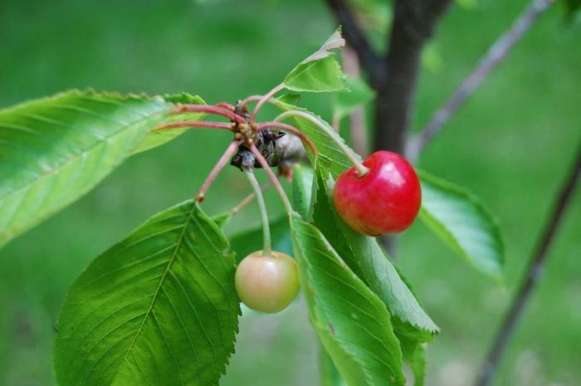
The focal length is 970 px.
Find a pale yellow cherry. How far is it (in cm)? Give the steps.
Pixel: (267, 280)
Edge pixels: (235, 282), (298, 280)
Span in the image = √((298 − 235)² + (282 − 280)²) = 63 px
True span ≈ 1.6 cm
Distance from the camera = focal length × true span / span in the image = 970 × 1.6 / 63 = 24.6 cm
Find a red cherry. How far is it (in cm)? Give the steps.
Pixel: (379, 195)
Edge pixels: (339, 213), (417, 178)
Span in the image = √((417 − 339)² + (213 − 178)²) = 85 px
True span ≈ 2.1 cm
Distance from the camera = focal length × true span / span in the image = 970 × 2.1 / 85 = 24.0 cm
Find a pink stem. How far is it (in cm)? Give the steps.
Pixel: (193, 125)
Edge pixels: (151, 130), (231, 124)
Span in the image = √((231 − 151)² + (130 − 124)²) = 80 px
True span ≈ 2.0 cm
Distance from the camera = focal length × true span / span in the image = 970 × 2.0 / 80 = 24.2 cm
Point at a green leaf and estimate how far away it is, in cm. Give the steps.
Pixel: (375, 275)
Edge pixels: (315, 173), (422, 381)
Span in the image = √((422 − 315)² + (381 − 173)²) = 234 px
True span ≈ 6.0 cm
Distance from the camera = focal length × true span / span in the image = 970 × 6.0 / 234 = 24.9 cm
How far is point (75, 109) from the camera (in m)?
0.220
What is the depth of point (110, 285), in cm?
24.5
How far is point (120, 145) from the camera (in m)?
0.218
